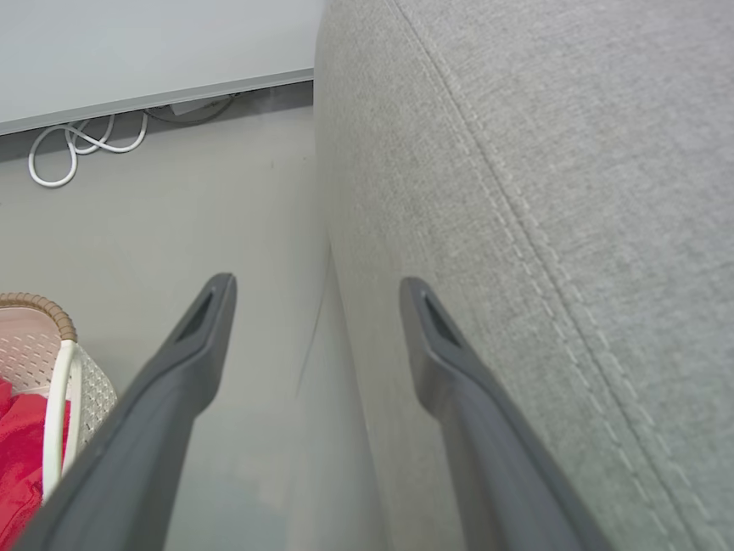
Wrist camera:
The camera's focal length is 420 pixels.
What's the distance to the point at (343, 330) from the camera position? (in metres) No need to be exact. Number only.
0.48

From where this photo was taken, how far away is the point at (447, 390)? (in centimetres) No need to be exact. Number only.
8

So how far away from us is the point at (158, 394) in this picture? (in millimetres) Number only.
68

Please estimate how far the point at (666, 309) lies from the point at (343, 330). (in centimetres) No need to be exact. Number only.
39

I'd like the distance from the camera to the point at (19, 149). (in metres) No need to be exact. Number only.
0.63

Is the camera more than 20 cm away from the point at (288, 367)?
yes

